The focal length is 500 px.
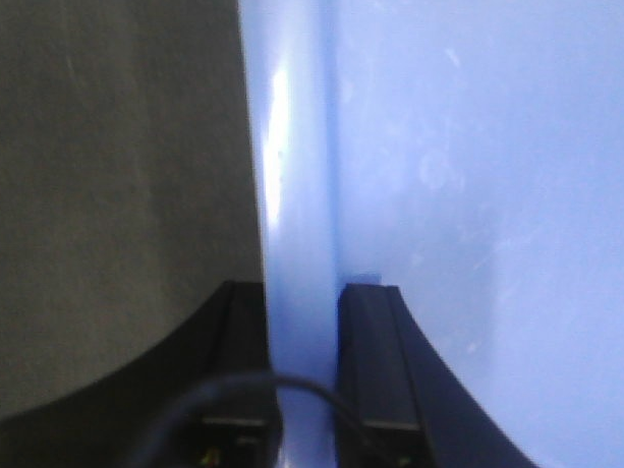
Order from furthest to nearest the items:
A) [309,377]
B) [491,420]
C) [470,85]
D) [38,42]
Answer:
[38,42]
[470,85]
[309,377]
[491,420]

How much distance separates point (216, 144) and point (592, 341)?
20.6cm

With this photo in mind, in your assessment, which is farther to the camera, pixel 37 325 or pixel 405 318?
pixel 37 325

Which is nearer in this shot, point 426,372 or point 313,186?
point 426,372

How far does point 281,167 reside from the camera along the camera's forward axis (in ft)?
0.347

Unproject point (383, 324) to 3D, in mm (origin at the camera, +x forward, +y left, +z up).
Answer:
(96, -13, -17)

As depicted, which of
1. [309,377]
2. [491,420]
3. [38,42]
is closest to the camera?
[491,420]

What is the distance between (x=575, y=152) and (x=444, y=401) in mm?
89

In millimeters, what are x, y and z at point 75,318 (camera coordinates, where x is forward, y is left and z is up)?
(291, 136, -49)

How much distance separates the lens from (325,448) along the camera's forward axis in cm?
9.6

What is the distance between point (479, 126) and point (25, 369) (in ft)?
0.939

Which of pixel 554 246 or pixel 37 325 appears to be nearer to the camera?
pixel 554 246

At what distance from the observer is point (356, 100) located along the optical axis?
0.419ft

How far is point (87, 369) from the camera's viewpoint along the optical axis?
0.965 ft

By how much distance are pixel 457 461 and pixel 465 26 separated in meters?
0.098

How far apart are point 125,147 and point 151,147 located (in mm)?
14

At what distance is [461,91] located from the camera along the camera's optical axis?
0.120 m

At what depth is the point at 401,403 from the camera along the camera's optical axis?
0.074m

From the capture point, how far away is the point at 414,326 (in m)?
0.097

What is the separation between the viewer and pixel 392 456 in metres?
0.071

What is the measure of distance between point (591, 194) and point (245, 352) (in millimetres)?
106

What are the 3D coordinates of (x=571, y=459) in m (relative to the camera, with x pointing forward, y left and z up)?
(0.161, -0.080, -0.069)

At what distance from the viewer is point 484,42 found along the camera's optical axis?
0.118 m
